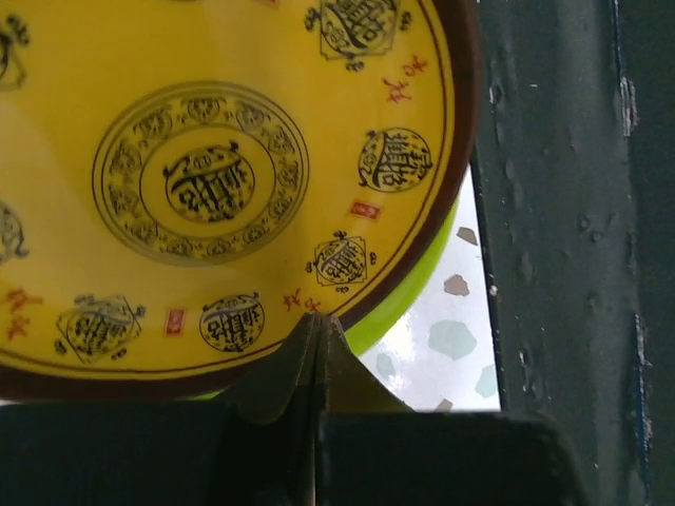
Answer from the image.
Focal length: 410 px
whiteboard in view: no
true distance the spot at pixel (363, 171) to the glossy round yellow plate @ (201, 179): 55 millimetres
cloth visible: no
